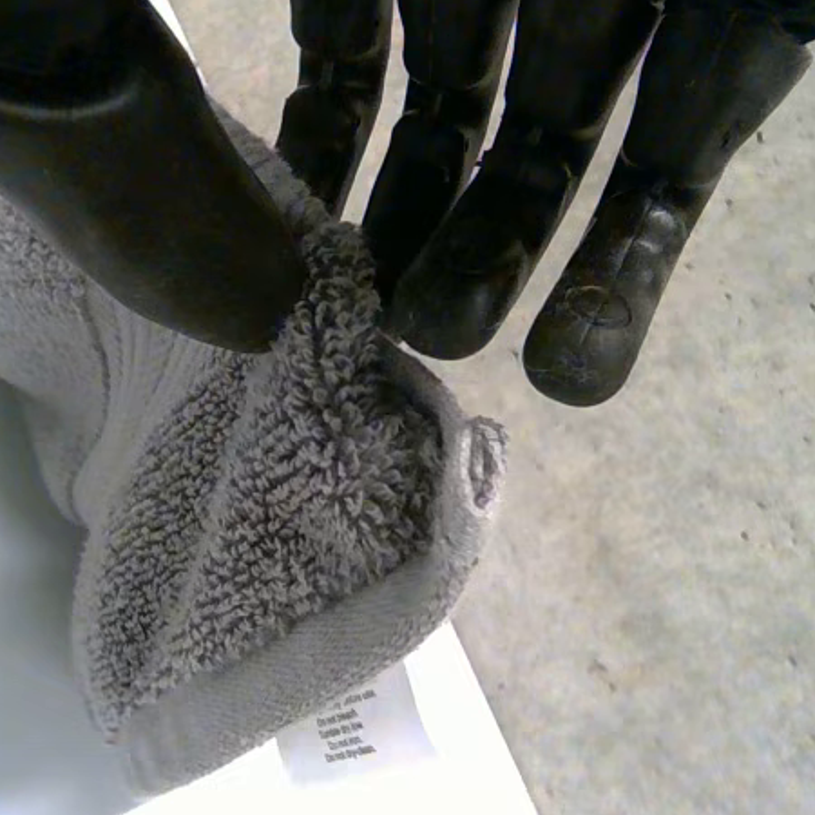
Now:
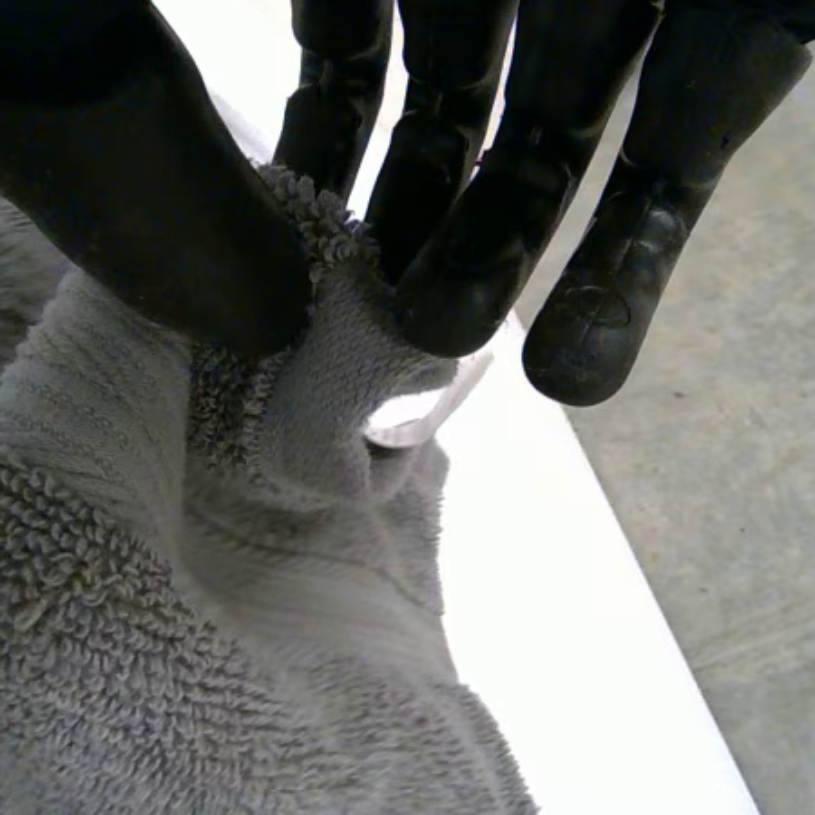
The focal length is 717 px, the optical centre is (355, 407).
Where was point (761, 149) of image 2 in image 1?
out of view
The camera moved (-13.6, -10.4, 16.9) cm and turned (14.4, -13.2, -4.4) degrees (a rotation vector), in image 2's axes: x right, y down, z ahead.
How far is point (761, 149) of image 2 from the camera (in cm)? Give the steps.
Match in image 1: out of view, so can't triangulate
Depth: about 66.4 cm
